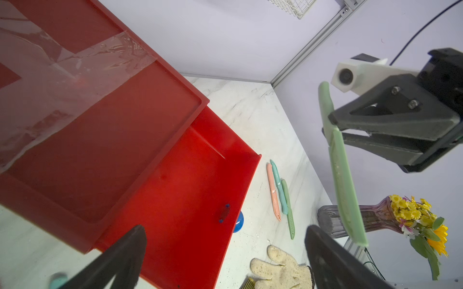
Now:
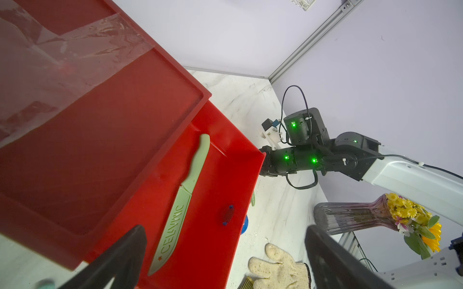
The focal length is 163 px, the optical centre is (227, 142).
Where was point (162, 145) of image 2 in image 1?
[163, 147]
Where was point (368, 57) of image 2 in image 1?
hidden
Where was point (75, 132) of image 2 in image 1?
[88, 136]
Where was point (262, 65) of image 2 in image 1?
[263, 70]
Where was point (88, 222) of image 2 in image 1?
[98, 213]
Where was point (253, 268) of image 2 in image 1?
[255, 269]
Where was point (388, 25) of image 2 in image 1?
[387, 28]
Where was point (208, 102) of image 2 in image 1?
[206, 108]
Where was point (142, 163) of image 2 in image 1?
[145, 163]
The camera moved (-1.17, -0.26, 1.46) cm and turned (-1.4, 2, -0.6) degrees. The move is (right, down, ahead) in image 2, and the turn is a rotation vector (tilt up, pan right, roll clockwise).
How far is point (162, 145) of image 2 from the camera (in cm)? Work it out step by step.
Same point in image 1: (163, 147)
Lens distortion: small
Corrected for the turn = (163, 147) rotated by (1.4, -2, 0.6) degrees = (156, 142)
Parallax in x = 156 − 162 = -6 px, too small to triangulate
Estimated depth ≈ 14.6 cm
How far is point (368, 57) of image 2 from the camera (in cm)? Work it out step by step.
Same point in image 1: hidden, so can't triangulate
Estimated depth ≈ 57.2 cm
